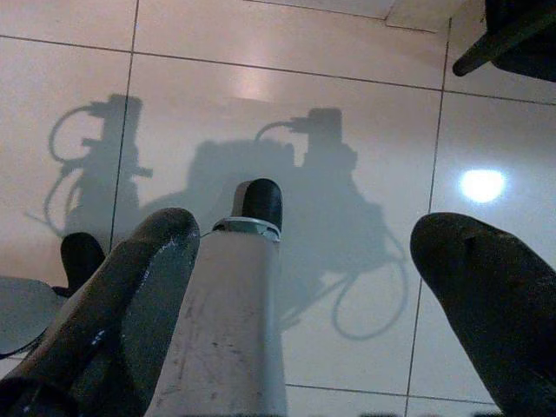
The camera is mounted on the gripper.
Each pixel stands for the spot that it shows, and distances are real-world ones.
Q1. Distance from the point at [345, 90] to the point at [431, 398]? Tell me briefly.
A1. 58.6 centimeters or so.

Q2. what is distance of the point at [351, 49] to the camera
Tell me briefly.
A2. It's roughly 61.8 centimeters from the lens.

Q3. Please report the distance between the lens and the point at [70, 259]. Tell me briefly.
A3. The point at [70, 259] sits about 60.1 centimeters away.

Q4. Of the point at [486, 35] and the point at [431, 398], is the latter farther from the camera?
A4. yes

